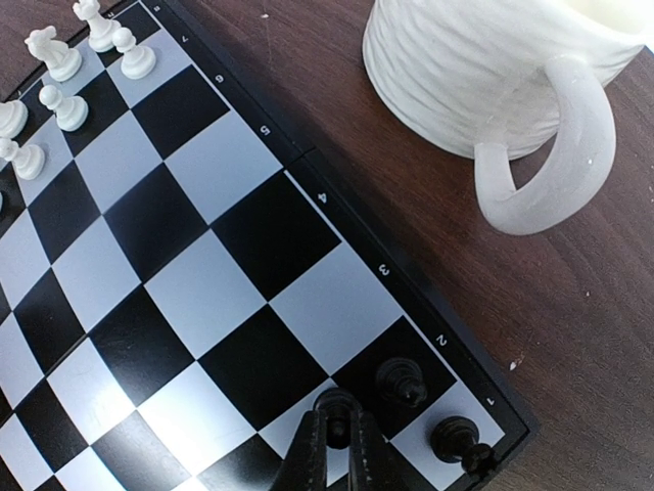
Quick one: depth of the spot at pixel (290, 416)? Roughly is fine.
About 0.10 metres

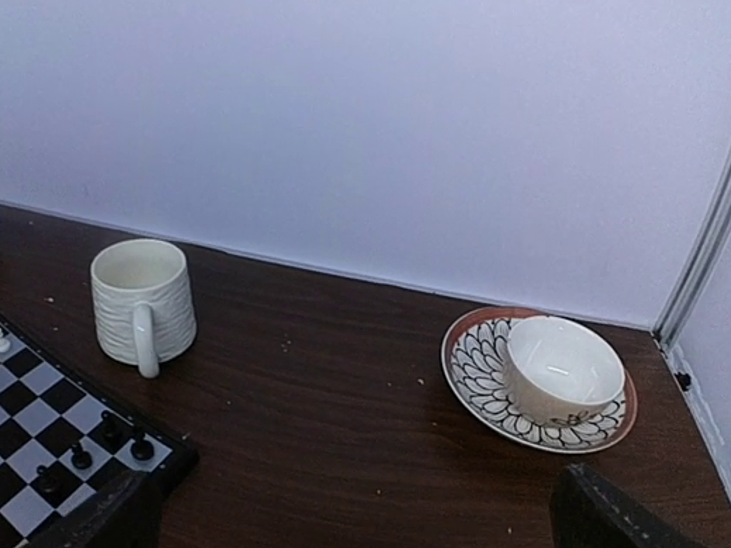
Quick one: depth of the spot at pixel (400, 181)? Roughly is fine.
About 0.56 metres

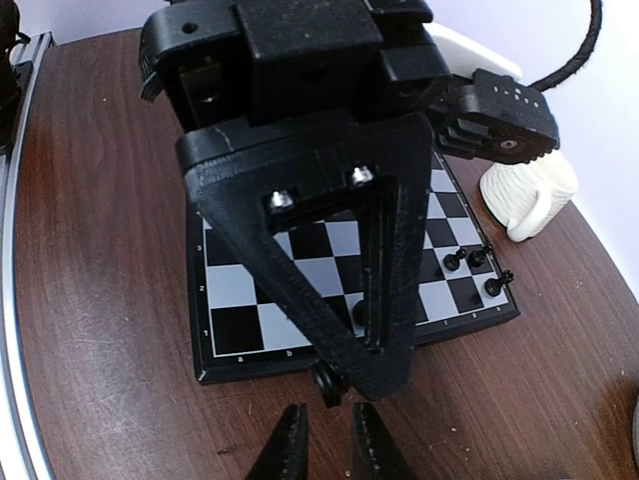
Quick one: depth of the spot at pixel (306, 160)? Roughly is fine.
About 0.08 metres

